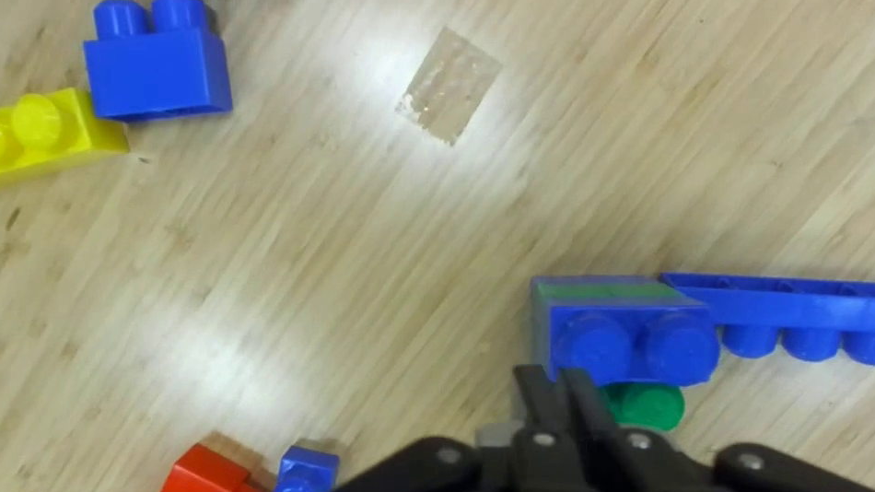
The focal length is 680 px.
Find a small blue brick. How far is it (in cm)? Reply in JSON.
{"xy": [157, 70], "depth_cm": 34.3}
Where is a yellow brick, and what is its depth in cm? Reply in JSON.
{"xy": [39, 136], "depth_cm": 33.1}
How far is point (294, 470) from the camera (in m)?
0.388
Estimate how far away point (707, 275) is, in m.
0.367
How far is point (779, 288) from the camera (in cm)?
35.1
